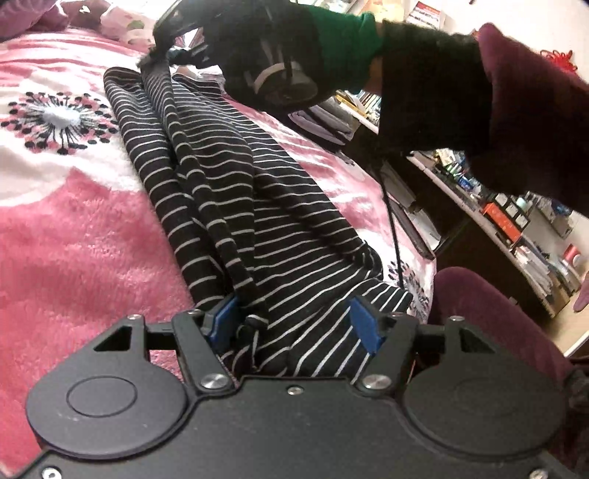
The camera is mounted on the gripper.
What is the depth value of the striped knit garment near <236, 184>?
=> Approximately 20.5 centimetres.
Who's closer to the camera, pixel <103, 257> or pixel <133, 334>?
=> Pixel <133, 334>.
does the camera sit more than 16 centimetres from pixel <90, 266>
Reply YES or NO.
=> NO.
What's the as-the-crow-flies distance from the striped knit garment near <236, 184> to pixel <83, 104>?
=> Approximately 18.5 centimetres.
